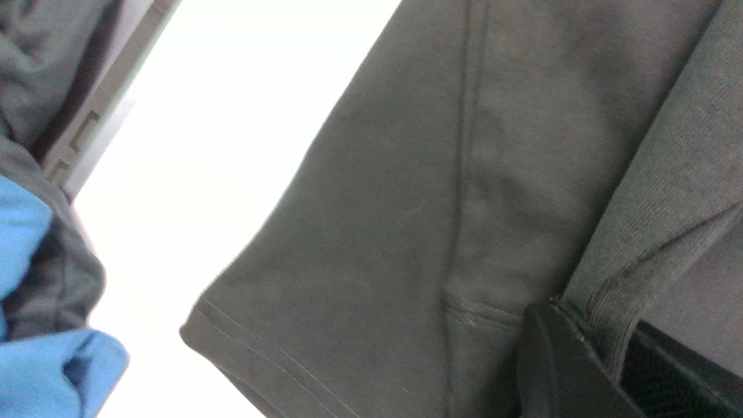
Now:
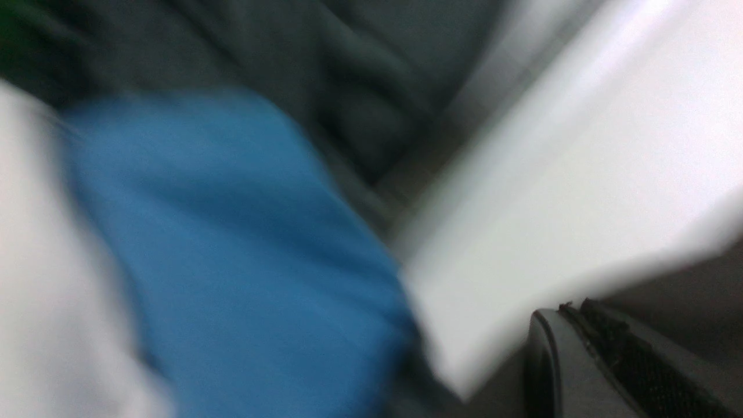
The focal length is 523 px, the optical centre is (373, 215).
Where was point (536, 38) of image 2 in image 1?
out of view
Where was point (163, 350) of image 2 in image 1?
out of view
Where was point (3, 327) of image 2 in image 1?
out of view
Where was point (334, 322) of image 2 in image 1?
out of view
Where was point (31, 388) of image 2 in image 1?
out of view
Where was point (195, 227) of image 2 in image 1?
out of view
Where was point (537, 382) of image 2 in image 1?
on the gripper
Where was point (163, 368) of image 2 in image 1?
out of view
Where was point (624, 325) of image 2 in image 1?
on the gripper
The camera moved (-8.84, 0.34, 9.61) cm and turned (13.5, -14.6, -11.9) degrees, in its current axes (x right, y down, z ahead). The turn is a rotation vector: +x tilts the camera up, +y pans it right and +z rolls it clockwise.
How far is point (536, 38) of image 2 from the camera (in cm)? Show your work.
Same point in image 1: out of view, so can't triangulate
Depth by eye ≈ 18.2 cm
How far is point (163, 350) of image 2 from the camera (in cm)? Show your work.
Same point in image 1: out of view, so can't triangulate
Depth by eye ≈ 15.2 cm
